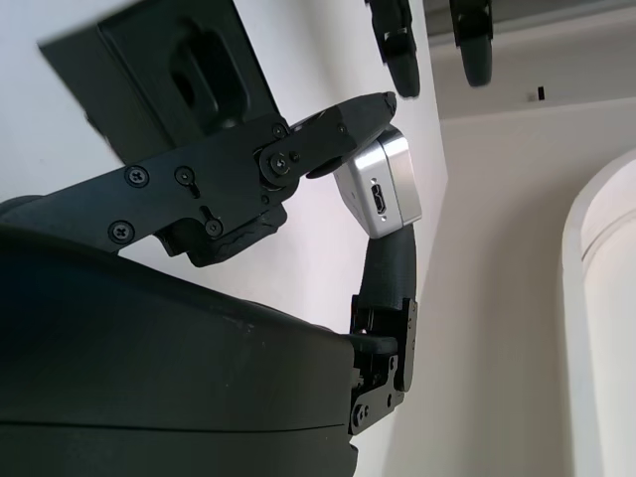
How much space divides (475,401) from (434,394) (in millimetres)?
68

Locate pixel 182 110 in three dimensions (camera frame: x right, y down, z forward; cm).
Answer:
(-6.8, -6.1, 18.3)

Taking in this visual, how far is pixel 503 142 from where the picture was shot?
1.074 metres

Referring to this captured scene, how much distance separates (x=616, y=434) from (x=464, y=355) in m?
0.258

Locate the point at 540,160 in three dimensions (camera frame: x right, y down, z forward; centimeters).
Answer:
(55.0, -20.3, 99.8)

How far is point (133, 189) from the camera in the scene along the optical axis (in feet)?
0.236

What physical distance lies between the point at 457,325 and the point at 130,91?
0.723 m

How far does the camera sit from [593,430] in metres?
0.470

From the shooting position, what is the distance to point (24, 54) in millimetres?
158

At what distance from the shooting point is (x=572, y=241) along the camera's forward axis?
656 millimetres

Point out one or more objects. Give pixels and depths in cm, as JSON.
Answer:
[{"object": "box", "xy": [170, 72], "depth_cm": 17.6}]

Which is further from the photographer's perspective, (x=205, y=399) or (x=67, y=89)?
(x=67, y=89)

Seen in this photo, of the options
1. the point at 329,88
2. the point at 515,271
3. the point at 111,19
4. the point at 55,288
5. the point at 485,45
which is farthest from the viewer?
the point at 515,271

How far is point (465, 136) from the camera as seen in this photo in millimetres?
1126

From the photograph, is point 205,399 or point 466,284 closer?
point 205,399

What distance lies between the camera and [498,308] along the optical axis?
764 millimetres

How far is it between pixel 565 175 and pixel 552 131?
0.185m

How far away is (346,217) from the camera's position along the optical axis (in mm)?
457
